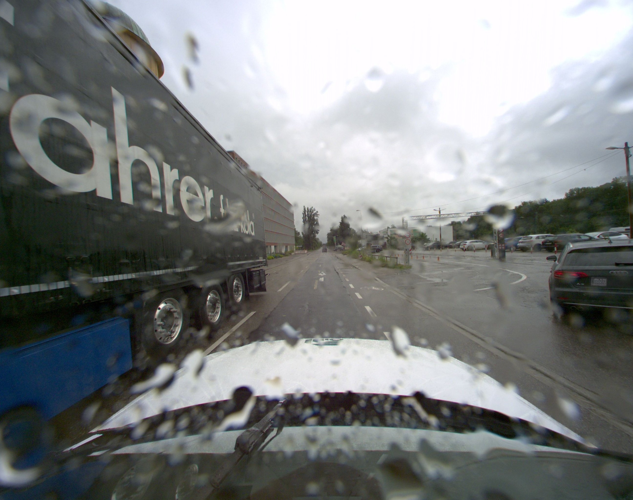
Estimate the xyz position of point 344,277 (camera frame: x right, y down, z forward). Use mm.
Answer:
(1206, 1482, 12208)

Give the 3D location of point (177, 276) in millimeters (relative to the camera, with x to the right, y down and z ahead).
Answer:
(-1813, 355, 2994)

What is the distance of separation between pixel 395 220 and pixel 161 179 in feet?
52.0

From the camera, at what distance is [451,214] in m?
17.4

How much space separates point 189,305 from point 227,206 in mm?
2411

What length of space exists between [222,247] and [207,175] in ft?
4.61

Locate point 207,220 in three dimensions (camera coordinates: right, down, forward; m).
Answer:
(-1.99, -0.48, 4.14)

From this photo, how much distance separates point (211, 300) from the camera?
4514 millimetres

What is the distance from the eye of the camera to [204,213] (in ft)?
14.0

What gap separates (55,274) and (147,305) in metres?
0.92

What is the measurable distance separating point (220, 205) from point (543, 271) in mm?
6359

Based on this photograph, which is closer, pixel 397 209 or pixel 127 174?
pixel 127 174

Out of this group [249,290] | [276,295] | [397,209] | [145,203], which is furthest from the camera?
[397,209]

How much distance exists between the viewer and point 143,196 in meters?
2.76

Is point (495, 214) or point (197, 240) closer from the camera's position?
point (197, 240)

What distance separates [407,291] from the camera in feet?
26.4

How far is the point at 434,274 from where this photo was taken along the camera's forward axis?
449 inches

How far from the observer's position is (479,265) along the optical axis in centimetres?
1345

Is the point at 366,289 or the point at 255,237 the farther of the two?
the point at 366,289

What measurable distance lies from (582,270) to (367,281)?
7268mm

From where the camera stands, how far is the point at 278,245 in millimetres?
78549

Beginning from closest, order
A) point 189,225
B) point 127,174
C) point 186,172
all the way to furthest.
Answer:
point 127,174 < point 189,225 < point 186,172

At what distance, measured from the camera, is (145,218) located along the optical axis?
2.80m
